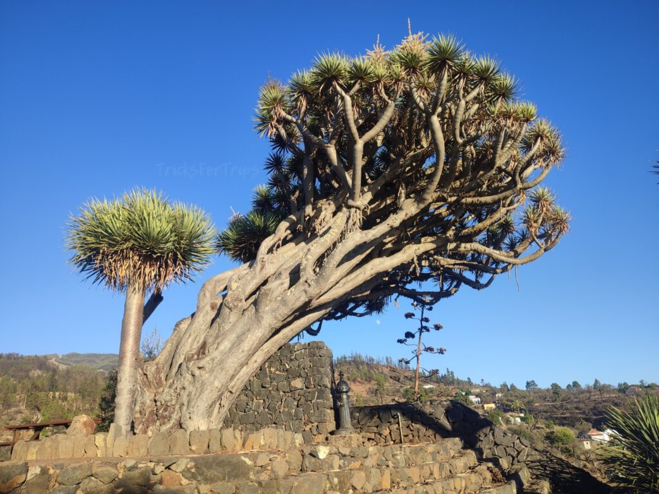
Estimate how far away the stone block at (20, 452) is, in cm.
475.8
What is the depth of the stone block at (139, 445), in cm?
527.3
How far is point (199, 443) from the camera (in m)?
5.551
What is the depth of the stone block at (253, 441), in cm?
593.8
